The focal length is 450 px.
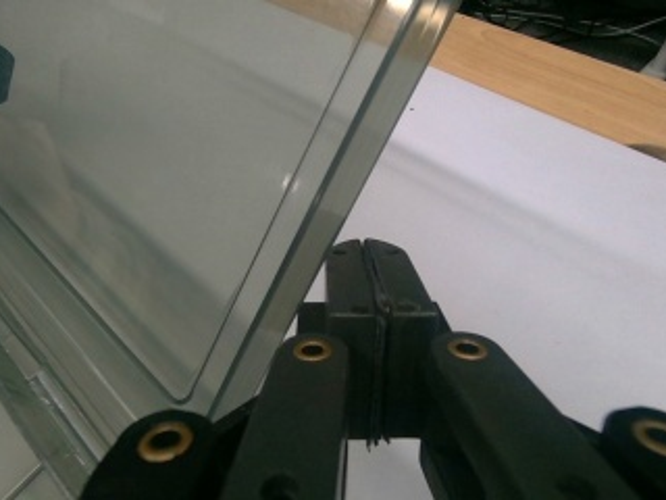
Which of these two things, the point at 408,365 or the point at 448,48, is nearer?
the point at 408,365

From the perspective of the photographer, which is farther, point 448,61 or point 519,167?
point 448,61

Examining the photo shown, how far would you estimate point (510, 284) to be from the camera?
17.5 centimetres

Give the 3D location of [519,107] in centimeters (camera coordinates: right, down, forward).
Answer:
(9.7, -7.5, 23.8)

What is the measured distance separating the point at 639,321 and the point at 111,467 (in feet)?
0.58

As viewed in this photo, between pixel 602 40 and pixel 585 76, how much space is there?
139.8 centimetres

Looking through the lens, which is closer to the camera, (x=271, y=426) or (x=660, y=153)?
(x=271, y=426)

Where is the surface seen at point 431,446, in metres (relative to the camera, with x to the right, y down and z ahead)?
(0.016, 0.033, 0.076)

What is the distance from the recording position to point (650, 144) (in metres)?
0.24

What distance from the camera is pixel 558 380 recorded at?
0.15 m

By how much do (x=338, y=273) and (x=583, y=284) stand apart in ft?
0.40

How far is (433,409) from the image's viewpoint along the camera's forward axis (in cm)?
7.4

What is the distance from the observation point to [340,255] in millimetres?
113

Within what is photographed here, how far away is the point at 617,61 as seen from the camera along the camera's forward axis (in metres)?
1.32

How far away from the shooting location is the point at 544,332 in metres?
0.16

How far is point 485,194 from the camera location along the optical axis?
20.3 cm

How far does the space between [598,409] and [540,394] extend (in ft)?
0.35

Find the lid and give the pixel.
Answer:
[152, 157]
